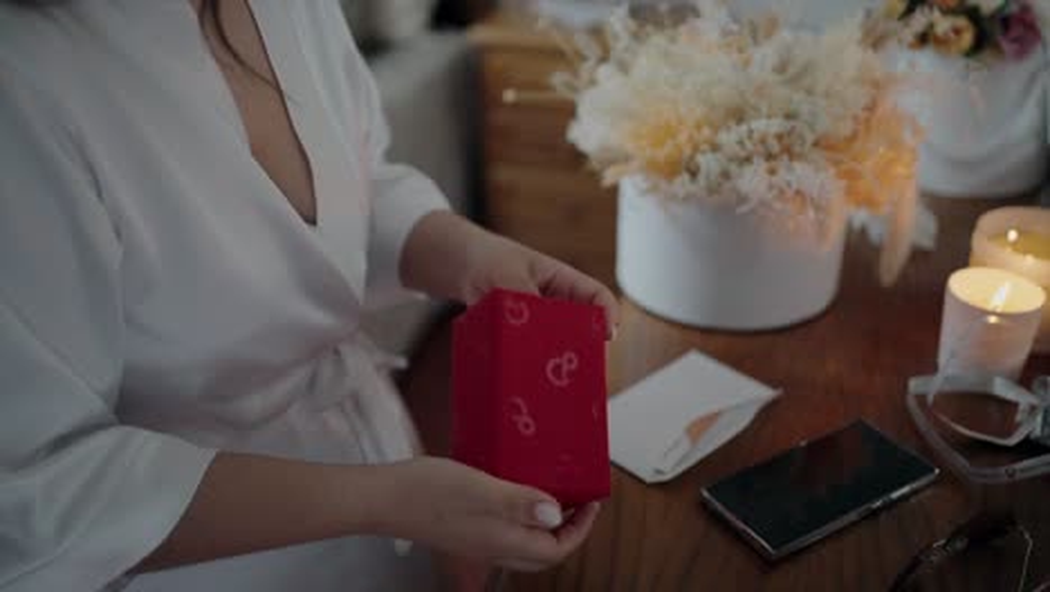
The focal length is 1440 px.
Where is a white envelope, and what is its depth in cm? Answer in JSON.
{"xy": [680, 415], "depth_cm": 95.3}
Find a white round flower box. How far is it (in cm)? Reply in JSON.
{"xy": [721, 263], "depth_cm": 100.8}
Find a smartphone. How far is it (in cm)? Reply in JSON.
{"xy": [817, 487], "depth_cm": 87.2}
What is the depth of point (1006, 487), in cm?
88.5
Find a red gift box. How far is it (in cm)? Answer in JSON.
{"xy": [532, 393], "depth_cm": 83.4}
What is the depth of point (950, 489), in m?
0.884
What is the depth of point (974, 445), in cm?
91.3
